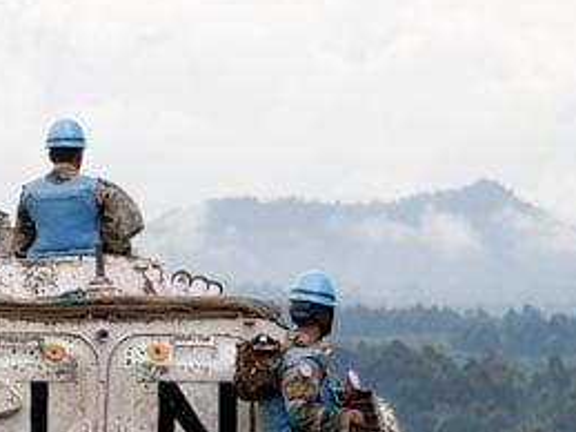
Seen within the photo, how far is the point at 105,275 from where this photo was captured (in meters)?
17.2

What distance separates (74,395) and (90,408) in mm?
115

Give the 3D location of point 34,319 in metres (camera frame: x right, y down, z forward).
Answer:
(-1.39, 0.57, 15.87)

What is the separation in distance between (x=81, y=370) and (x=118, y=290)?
1353 mm

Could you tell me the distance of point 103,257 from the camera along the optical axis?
17309mm

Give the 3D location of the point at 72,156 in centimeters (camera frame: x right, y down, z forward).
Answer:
(-129, -35, 1740)

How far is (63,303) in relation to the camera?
52.2 ft

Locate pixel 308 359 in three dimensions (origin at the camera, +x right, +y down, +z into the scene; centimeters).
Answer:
(11, 76, 1535)

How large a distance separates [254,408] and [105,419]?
0.85 metres

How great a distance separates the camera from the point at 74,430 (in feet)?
51.7

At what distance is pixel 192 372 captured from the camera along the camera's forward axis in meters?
16.0

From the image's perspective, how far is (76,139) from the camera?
57.1 feet

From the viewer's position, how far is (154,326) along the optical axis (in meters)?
16.1

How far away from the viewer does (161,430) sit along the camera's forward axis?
15921 millimetres

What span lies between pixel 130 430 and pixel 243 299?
1.08 metres

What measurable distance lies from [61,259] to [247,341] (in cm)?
176

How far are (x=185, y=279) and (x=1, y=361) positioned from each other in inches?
98.1

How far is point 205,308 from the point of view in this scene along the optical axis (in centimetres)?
1617
